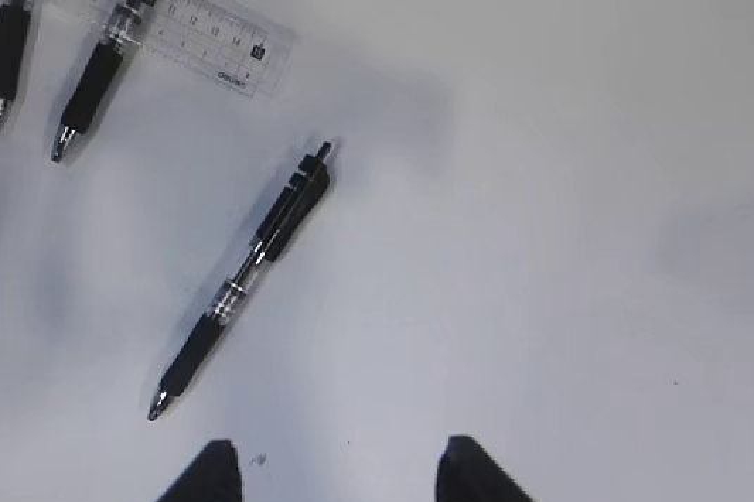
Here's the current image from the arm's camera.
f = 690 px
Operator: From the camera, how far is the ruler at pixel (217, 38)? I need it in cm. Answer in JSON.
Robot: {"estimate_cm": 30.0}
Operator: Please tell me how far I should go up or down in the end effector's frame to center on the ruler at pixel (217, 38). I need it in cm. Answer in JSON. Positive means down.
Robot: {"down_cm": -5.6}
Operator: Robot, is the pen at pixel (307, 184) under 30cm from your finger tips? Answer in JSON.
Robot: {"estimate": true}
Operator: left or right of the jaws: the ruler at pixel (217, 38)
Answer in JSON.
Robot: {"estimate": "left"}
